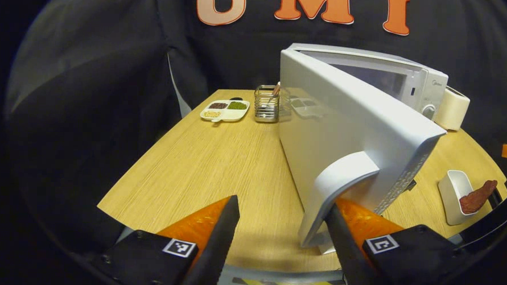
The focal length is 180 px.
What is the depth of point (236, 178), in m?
0.385
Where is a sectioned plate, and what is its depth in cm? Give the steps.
Position in the image: (225, 110)
Endpoints: (202, 111), (248, 109)
Apparent span = sqrt((248 - 202)^2 + (111 - 109)^2) = 46 px
Actual span: about 18.1 cm
Depth = focal length * actual span / apparent span = 180 * 18.1 / 46 = 70.8 cm
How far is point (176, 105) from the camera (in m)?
1.119
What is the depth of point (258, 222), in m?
0.281
